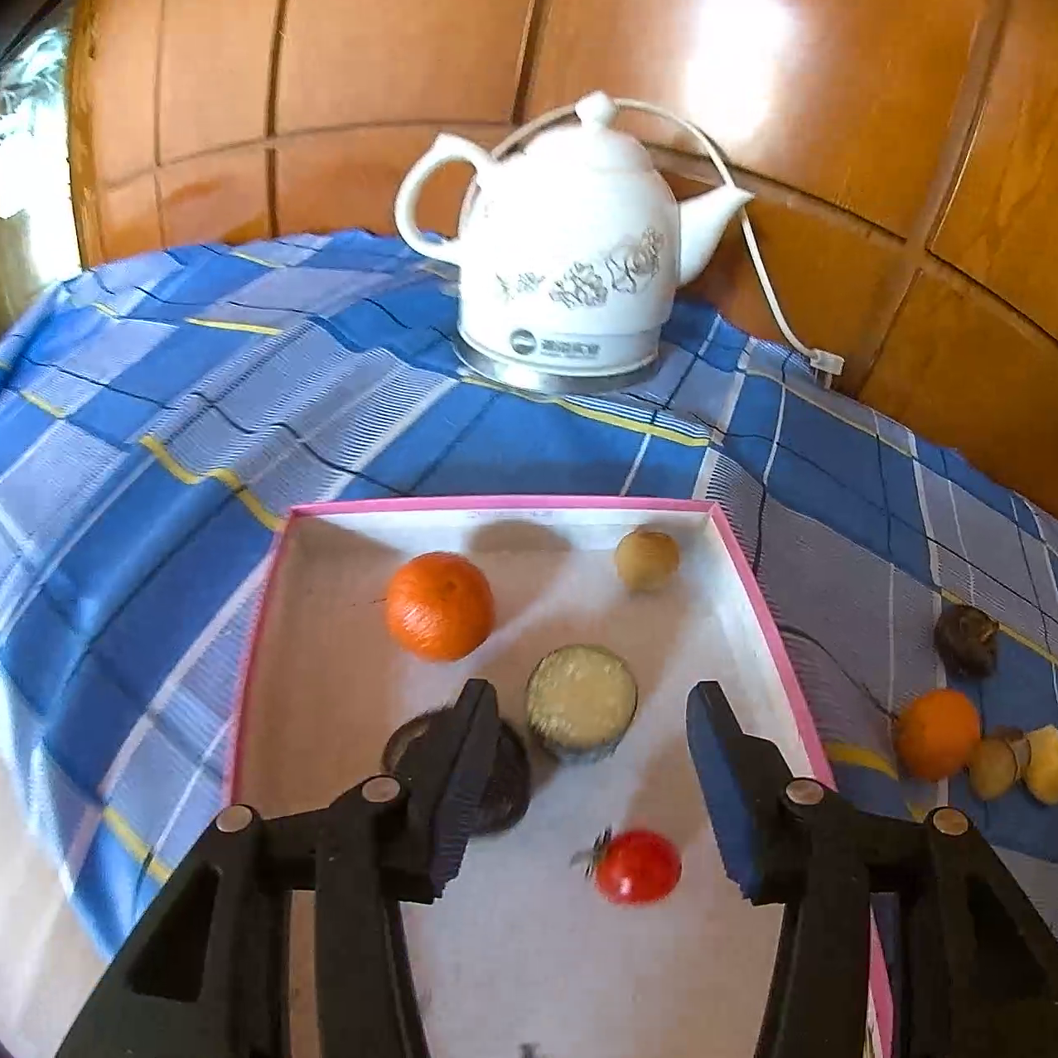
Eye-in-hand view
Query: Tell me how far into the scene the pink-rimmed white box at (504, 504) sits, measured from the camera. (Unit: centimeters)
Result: About 20.7 centimeters.
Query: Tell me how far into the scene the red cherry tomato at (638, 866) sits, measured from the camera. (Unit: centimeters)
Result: About 12.7 centimeters.
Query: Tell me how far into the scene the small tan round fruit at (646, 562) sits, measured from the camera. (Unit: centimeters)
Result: About 20.8 centimeters.
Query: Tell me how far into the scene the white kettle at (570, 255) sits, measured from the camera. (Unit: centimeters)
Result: About 25.3 centimeters.
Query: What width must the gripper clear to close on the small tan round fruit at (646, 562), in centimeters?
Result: About 2.8 centimeters.
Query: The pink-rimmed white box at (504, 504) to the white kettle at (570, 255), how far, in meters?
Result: About 0.159 meters.
